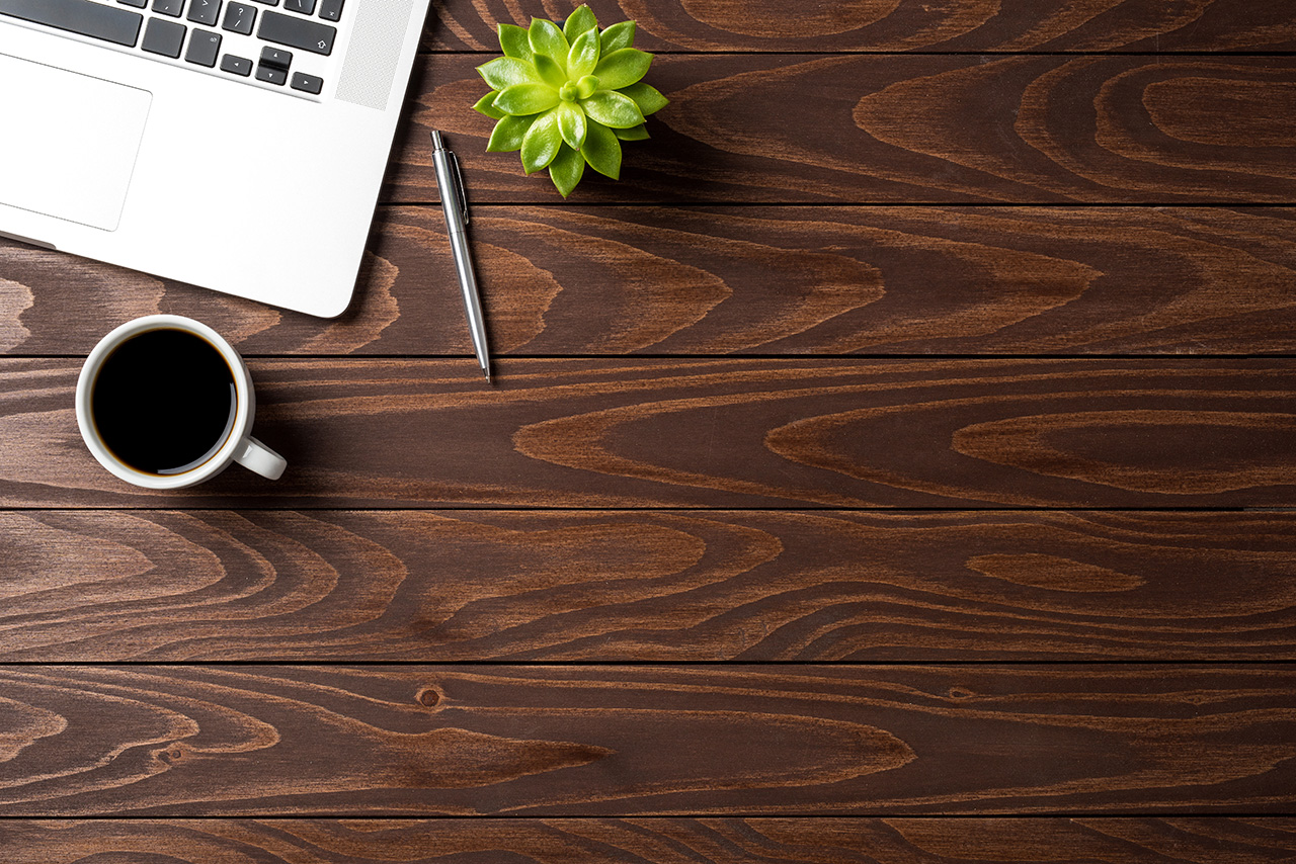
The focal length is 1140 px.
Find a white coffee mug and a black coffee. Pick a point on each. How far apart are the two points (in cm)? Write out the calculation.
White coffee mug: at (219, 452), depth: about 58.5 cm
Black coffee: at (163, 402), depth: about 58.9 cm
Offset in the image plane: about 4.0 cm
Depth offset = 58.9 - 58.5 = 0.4 cm
Distance = sqrt(offset in the image plane^2 + depth offset^2) = sqrt(4.0^2 + 0.4^2) = 4.0 cm
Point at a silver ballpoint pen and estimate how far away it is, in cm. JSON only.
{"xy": [461, 241], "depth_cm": 62.5}
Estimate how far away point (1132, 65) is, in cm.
64.4
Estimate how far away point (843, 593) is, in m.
0.639
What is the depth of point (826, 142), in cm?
64.0
